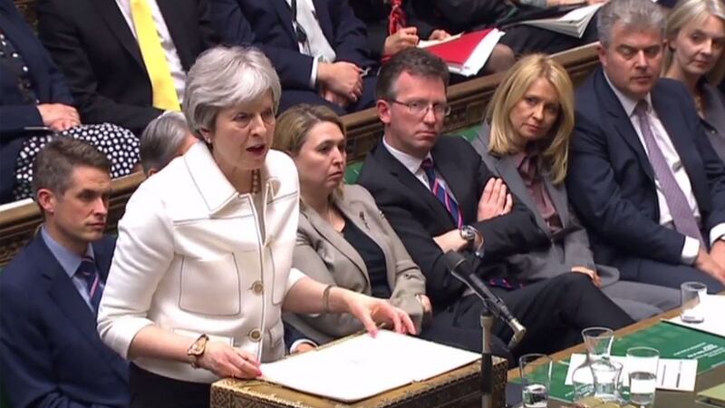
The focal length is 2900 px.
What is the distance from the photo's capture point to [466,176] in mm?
8695

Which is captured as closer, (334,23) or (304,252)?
(304,252)

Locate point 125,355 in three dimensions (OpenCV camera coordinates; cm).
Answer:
(-46, 29, 561)

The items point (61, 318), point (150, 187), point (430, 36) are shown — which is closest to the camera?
point (150, 187)

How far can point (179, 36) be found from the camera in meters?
9.27

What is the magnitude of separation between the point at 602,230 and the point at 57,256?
105 inches

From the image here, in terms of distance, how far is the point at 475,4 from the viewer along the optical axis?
1137cm

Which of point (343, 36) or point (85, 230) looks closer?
point (85, 230)

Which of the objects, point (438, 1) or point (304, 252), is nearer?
point (304, 252)

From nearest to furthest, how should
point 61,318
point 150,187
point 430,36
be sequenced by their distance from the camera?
point 150,187, point 61,318, point 430,36

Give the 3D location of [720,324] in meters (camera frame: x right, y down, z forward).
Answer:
(0.89, 0.30, 7.16)

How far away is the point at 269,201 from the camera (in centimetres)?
587

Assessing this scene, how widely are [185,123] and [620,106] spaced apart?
2297 millimetres

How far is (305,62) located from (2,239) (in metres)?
2.32

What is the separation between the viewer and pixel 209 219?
5.65 m

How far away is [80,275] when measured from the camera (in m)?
7.17

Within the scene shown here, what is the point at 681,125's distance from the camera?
981cm

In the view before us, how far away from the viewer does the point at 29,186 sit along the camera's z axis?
8.13m

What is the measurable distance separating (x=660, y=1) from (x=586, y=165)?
304cm

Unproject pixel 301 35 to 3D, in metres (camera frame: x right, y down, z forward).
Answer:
(-0.21, -0.58, 9.98)

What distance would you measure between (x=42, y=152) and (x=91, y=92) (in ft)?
5.05

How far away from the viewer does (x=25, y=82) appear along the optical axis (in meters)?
8.55

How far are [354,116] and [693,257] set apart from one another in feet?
3.87
